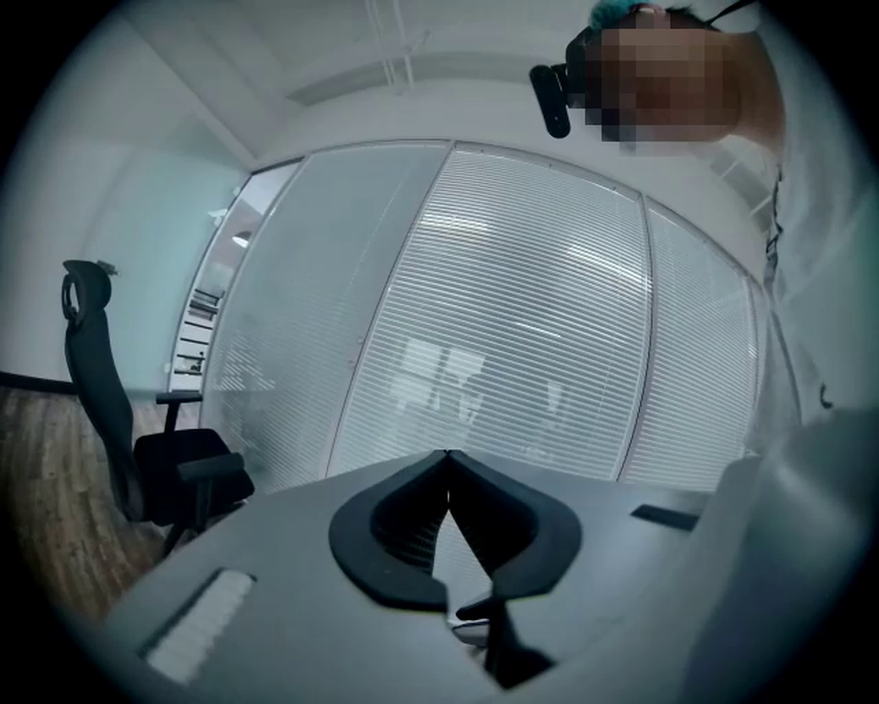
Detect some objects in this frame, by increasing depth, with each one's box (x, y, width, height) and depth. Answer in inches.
1. white window blind: [330, 150, 320, 455]; 28.7 in
2. white window blind: [202, 144, 246, 348]; 33.9 in

